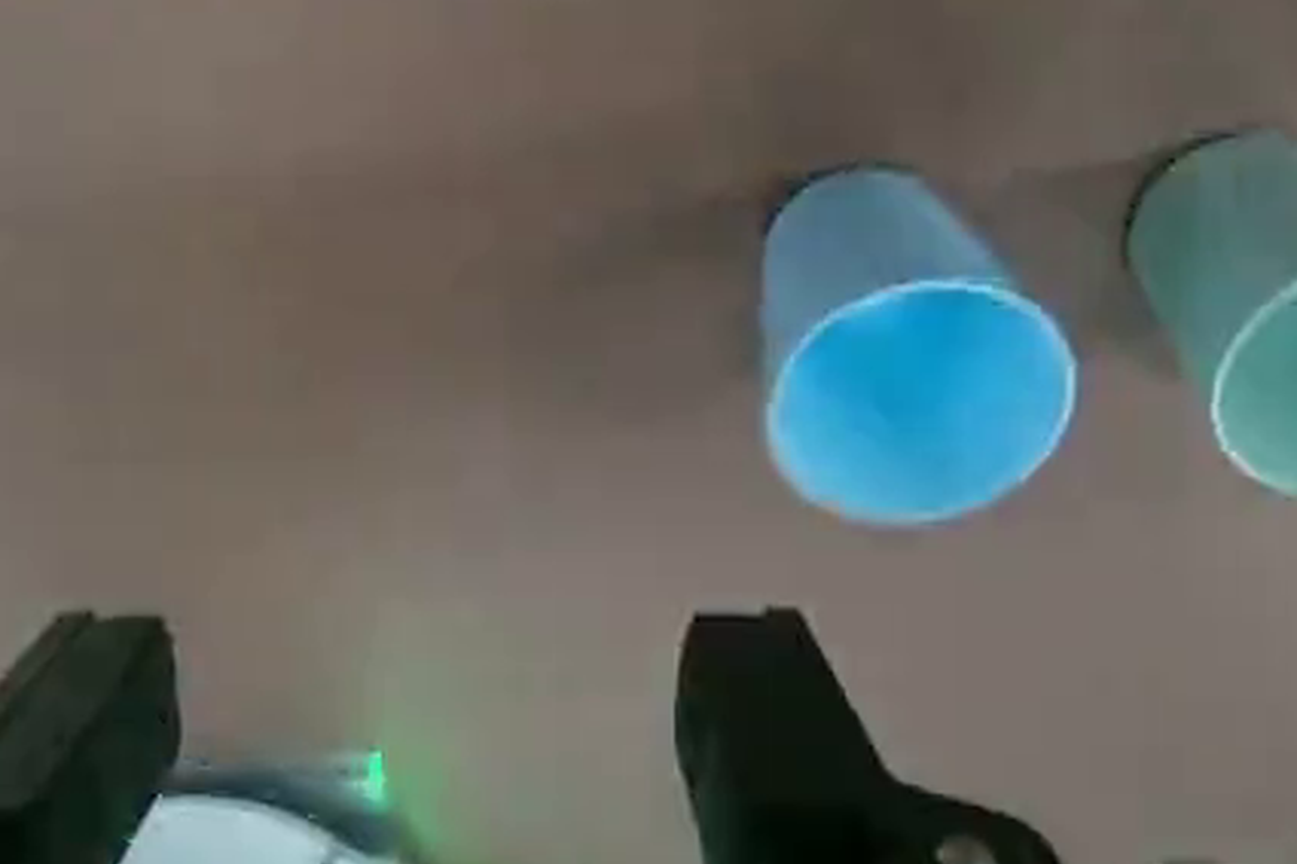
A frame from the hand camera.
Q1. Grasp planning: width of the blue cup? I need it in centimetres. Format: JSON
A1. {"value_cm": 7.6}

